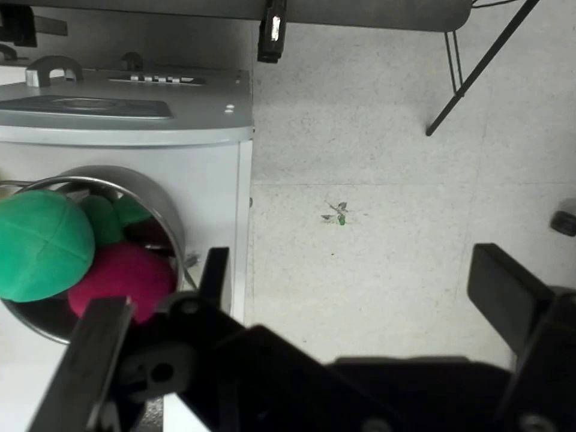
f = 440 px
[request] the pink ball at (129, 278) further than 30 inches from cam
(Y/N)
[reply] N
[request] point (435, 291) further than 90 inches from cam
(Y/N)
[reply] N
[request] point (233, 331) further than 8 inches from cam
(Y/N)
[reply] N
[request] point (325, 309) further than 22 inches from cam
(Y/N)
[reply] Y
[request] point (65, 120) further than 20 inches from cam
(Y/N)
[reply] N
